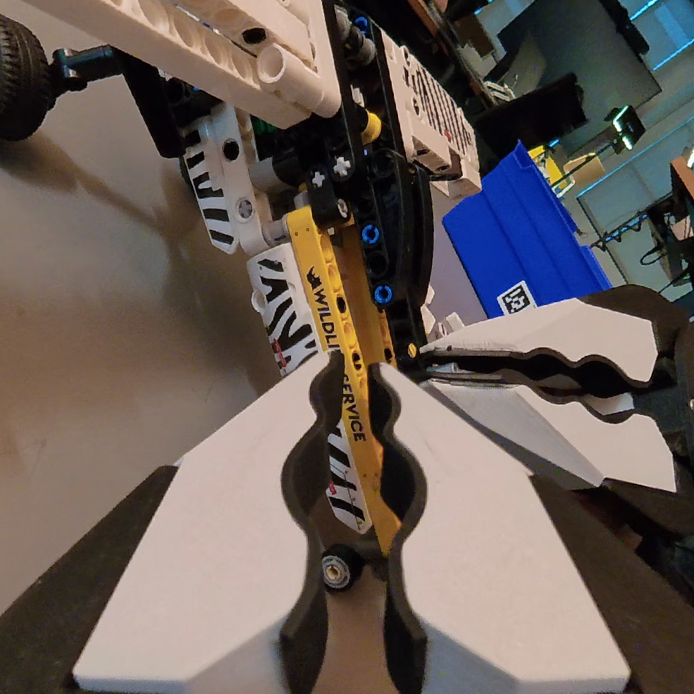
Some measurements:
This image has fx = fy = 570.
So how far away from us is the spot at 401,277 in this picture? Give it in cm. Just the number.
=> 15.3
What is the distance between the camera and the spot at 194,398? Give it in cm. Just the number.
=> 18.2
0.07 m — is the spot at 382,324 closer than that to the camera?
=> no
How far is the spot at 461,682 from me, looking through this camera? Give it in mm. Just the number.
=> 63
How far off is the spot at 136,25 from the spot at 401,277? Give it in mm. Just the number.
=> 79
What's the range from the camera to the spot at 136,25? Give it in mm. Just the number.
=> 103
